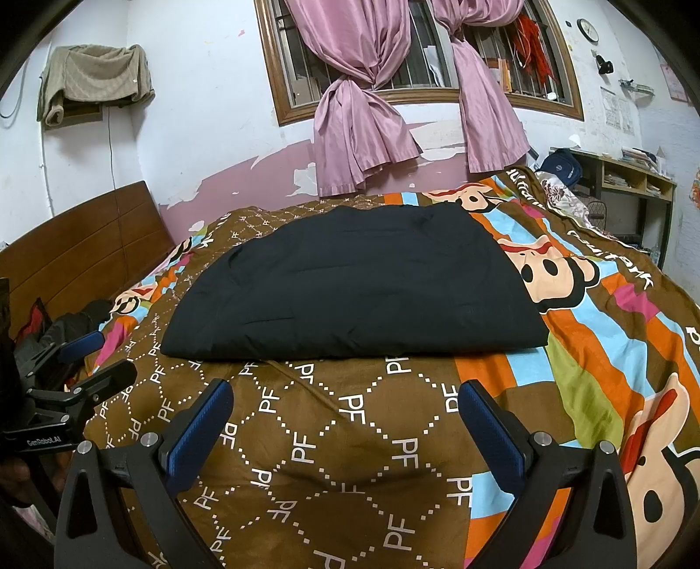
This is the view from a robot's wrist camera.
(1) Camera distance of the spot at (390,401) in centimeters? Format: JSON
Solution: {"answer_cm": 25.4}
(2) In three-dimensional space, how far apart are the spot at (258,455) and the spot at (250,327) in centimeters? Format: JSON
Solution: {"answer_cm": 15.0}
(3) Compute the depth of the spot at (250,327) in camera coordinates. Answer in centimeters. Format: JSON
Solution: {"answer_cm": 30.0}
